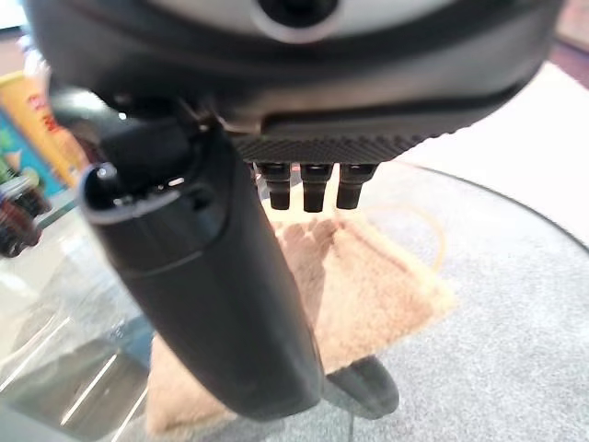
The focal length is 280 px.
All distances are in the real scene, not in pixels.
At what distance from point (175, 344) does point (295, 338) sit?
4.0 centimetres

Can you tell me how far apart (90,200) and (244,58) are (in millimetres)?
45

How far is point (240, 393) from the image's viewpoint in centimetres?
9.5

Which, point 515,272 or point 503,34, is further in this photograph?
point 515,272

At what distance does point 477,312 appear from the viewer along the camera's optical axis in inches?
22.45

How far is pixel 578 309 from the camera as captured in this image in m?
0.518

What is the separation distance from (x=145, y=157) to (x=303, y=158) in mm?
46

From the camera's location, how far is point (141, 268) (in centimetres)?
6.7

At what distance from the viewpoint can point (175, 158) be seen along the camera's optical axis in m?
0.062

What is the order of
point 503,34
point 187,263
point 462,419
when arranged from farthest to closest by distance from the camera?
point 462,419 > point 187,263 > point 503,34

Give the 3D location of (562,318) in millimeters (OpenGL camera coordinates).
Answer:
(504, -166, -516)

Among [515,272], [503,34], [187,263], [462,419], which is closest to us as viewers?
[503,34]

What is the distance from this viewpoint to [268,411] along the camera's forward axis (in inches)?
4.06

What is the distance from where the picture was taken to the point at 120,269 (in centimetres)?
6.7

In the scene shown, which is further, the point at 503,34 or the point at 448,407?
the point at 448,407

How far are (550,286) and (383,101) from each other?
29.11 inches

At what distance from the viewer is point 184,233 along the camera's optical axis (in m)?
0.065

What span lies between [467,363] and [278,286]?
56.5 cm

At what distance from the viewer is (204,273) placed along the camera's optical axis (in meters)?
0.072

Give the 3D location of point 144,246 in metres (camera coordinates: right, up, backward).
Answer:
(-0.034, -0.004, -0.064)

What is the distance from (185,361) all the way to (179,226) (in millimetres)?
51

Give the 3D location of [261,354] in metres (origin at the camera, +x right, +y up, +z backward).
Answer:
(-0.011, -0.042, -0.093)
